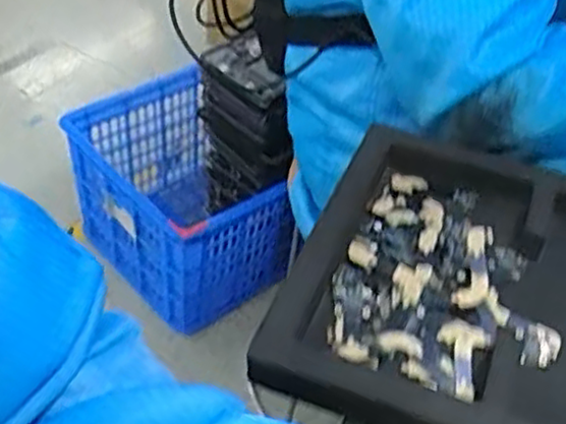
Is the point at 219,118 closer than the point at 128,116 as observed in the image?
Yes

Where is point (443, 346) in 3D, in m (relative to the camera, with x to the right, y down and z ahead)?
(0.091, 0.076, 0.409)

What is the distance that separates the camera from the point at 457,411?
1.178ft

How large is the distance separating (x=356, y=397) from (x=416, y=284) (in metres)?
0.09

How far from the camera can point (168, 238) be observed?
3.750ft

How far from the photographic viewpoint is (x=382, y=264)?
0.45 m

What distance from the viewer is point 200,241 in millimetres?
1155

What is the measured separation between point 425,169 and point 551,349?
0.16 metres

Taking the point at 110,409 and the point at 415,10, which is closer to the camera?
the point at 110,409

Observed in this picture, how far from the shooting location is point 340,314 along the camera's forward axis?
1.399ft

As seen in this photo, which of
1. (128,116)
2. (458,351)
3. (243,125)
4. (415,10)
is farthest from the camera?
(128,116)

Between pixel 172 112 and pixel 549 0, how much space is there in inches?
37.50

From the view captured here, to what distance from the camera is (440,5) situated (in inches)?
19.53

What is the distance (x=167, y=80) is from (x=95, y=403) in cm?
108.5

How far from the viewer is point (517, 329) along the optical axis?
1.385ft

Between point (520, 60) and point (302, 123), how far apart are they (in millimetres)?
336

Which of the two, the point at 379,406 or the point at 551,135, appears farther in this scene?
the point at 551,135

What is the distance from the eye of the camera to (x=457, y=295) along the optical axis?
0.42m

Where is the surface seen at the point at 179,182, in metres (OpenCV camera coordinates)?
(-0.207, -0.059, 1.494)

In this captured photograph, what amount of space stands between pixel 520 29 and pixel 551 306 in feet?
0.63

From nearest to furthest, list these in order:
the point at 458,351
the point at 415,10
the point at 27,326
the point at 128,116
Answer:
the point at 27,326
the point at 458,351
the point at 415,10
the point at 128,116

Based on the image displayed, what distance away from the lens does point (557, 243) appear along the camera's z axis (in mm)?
466

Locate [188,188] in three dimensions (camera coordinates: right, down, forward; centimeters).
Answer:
(-18.7, -4.7, 148.7)
